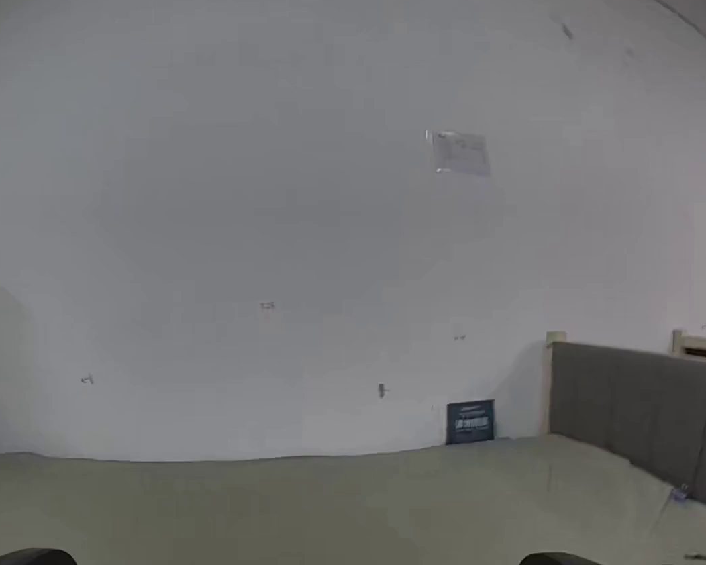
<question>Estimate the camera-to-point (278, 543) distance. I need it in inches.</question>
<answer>21.8 in</answer>
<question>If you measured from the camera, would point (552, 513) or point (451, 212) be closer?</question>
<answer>Point (552, 513)</answer>
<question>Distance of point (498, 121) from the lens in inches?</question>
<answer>51.9 in</answer>
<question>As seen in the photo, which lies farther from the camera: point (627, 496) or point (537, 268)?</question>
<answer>Point (537, 268)</answer>
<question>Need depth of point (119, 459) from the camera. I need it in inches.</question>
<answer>39.4 in</answer>
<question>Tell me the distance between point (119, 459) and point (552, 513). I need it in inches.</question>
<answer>49.7 in</answer>
